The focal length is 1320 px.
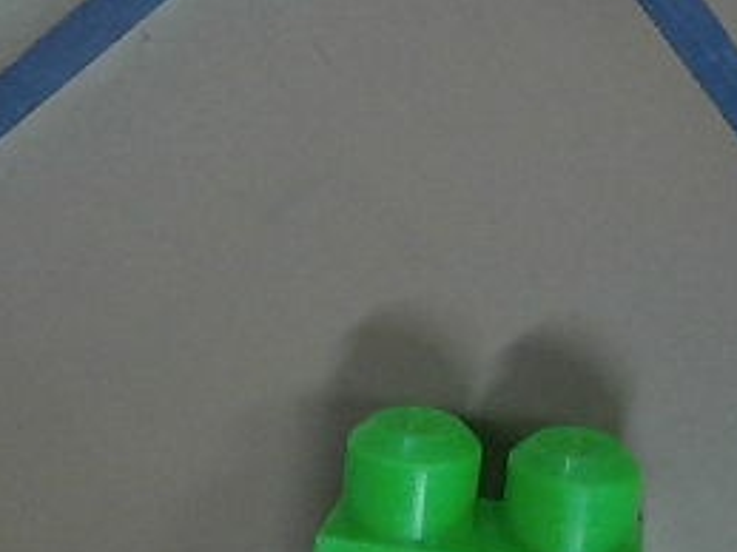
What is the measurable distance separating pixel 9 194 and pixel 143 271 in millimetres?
32

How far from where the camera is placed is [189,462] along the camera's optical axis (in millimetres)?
290

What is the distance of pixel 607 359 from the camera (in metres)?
0.27

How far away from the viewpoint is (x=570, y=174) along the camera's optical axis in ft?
0.85

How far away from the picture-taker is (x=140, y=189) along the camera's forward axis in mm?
280

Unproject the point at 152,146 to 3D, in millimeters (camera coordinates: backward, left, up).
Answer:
(-277, 43, 26)

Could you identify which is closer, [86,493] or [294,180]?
[294,180]

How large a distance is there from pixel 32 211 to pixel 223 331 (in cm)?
4.6

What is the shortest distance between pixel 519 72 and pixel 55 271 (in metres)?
0.11

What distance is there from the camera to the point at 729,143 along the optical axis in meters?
0.25

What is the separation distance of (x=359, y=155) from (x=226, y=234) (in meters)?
0.03

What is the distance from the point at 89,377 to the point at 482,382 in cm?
8.4

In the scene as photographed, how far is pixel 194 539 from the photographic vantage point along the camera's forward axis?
11.54 inches

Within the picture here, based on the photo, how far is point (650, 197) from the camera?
25.8 centimetres

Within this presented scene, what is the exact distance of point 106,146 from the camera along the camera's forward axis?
0.916 feet

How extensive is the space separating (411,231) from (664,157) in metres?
0.05

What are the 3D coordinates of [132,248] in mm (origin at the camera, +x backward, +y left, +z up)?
(-283, 48, 6)

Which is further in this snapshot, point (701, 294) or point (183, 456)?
point (183, 456)

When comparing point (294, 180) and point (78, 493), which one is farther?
point (78, 493)

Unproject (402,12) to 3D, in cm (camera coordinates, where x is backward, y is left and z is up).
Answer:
(-26.1, -0.7, 5.2)

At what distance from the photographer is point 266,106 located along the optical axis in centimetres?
27.1
